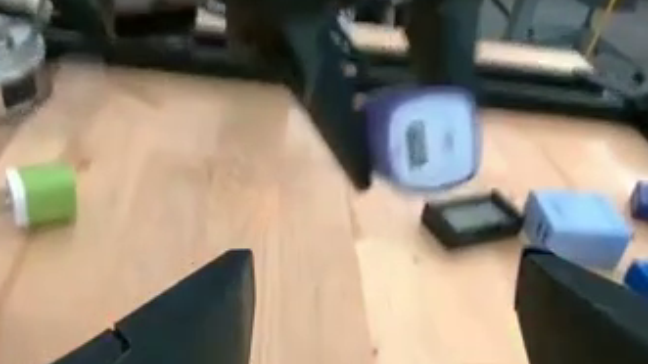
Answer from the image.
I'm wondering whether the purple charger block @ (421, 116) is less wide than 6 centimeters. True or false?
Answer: True
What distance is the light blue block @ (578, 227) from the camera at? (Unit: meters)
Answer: Around 0.391 meters
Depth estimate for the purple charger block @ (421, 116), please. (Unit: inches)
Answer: Around 7.3 inches
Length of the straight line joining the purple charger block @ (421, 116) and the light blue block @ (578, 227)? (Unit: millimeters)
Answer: Around 249 millimeters
